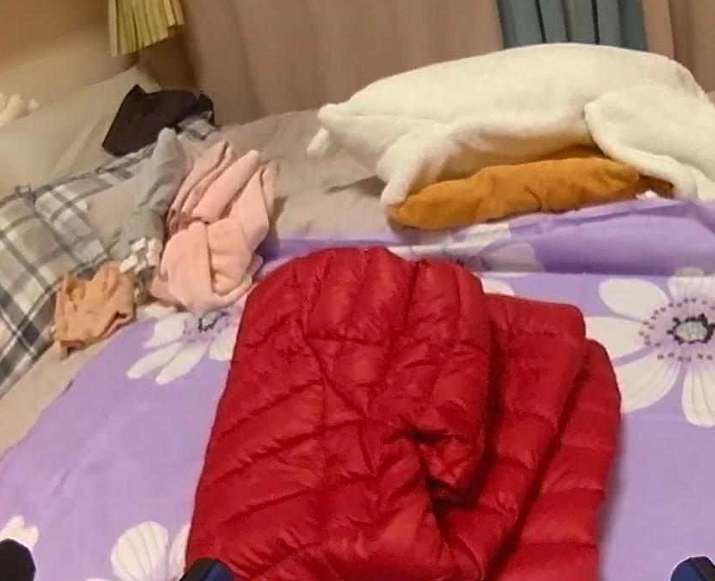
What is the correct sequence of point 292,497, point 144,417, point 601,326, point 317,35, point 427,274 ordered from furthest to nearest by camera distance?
1. point 317,35
2. point 144,417
3. point 601,326
4. point 427,274
5. point 292,497

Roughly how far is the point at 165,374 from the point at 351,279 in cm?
40.5

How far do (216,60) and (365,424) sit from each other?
170.1 cm

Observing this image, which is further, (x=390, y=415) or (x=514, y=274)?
(x=514, y=274)

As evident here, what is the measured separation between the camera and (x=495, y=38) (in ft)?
4.125

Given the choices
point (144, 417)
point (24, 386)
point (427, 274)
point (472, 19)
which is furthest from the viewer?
point (472, 19)

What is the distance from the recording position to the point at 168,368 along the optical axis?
2.152ft

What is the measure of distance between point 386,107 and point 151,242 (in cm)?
40.2

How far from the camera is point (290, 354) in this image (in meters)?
0.330

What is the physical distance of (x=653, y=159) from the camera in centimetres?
52.2

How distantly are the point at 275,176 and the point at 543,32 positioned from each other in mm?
826

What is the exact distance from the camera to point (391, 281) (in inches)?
12.72

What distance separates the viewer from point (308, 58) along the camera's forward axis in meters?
1.513

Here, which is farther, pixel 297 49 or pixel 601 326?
pixel 297 49

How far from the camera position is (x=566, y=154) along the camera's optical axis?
1.997 ft

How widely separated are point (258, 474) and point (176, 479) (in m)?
0.229

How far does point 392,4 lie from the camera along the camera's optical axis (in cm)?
132.4

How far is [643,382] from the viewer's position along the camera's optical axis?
0.388m

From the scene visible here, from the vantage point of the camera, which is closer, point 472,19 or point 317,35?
point 472,19

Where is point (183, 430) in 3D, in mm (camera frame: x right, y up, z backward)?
(-189, -138, -523)

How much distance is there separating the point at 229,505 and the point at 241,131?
1.376 metres

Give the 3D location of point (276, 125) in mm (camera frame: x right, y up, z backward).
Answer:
(-244, 479, -1459)

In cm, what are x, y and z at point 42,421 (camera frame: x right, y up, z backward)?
(-47.0, -15.6, -65.6)
